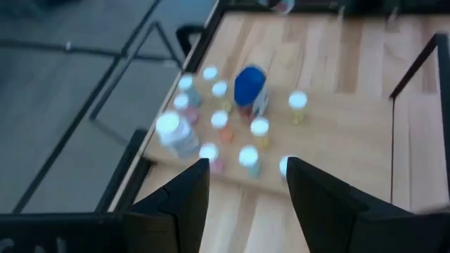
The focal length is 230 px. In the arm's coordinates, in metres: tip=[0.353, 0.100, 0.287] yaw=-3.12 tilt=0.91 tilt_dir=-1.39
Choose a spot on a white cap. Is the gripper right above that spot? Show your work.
White cap: pixel (260, 123)
Where the gripper would land: (271, 237)
Error right in the image ≈ 0.001 m
Error up in the image ≈ 0.141 m
Image right, in the arm's axes = (cos(yaw), sin(yaw)) = (cos(-3.12), sin(-3.12)) = (-1.000, -0.022)
Image up, in the arm's axes = (-sin(yaw), cos(yaw)) = (0.022, -1.000)
Move = error right * image right + error up * image up = 0.001 * (-1.000, -0.022) + 0.141 * (0.022, -1.000) = (0.002, -0.141) m
Target = tip + move = (0.353, 0.100) + (0.002, -0.141) = (0.355, -0.041) m
Length of the move = sqrt(0.002^2 + (-0.141)^2) = 0.141 m
Lined up (within 0.02 m)? 0.141 >= 0.02, so no
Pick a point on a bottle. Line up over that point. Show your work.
Bottle: pixel (178, 139)
Where the gripper would land: (271, 237)
Error right in the image ≈ -0.127 m
Error up in the image ≈ 0.131 m
Image right, in the arm's axes = (cos(yaw), sin(yaw)) = (cos(-3.12), sin(-3.12)) = (-1.000, -0.022)
Image up, in the arm's axes = (-sin(yaw), cos(yaw)) = (0.022, -1.000)
Move = error right * image right + error up * image up = -0.127 * (-1.000, -0.022) + 0.131 * (0.022, -1.000) = (0.130, -0.128) m
Target = tip + move = (0.353, 0.100) + (0.130, -0.128) = (0.483, -0.028) m
Length of the move = sqrt(0.130^2 + (-0.128)^2) = 0.182 m
Already lined up (within 0.02 m)? 0.182 >= 0.02, so no
